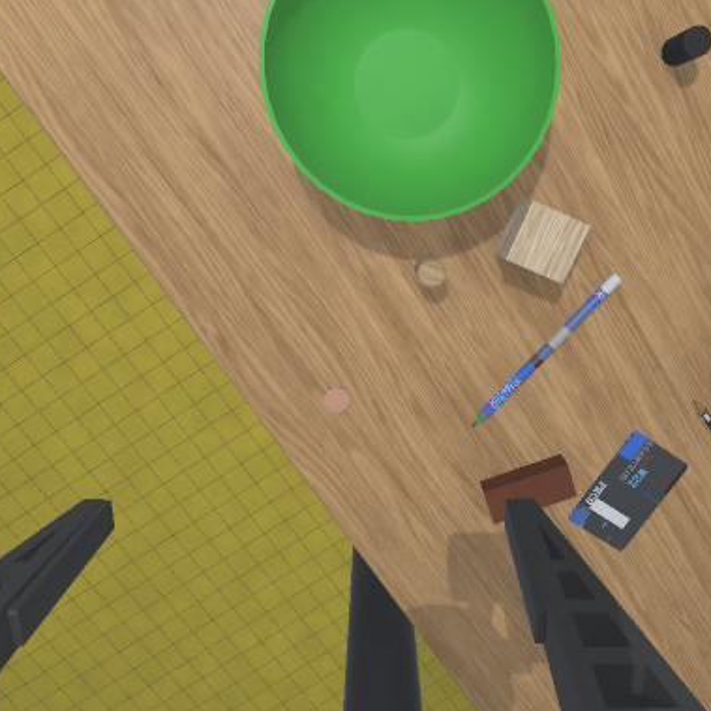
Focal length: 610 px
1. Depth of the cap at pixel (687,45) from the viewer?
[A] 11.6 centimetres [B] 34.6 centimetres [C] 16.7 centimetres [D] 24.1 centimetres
B
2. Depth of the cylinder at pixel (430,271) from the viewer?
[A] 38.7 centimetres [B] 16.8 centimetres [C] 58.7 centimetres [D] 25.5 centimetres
A
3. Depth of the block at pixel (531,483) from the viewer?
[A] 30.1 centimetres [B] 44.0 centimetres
B
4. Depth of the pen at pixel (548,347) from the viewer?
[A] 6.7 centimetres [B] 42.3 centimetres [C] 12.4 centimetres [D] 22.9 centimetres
B
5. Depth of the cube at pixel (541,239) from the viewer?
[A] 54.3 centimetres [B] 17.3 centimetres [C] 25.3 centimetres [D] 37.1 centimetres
D
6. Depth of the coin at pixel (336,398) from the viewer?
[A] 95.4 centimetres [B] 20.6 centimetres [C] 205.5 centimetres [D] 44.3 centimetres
D
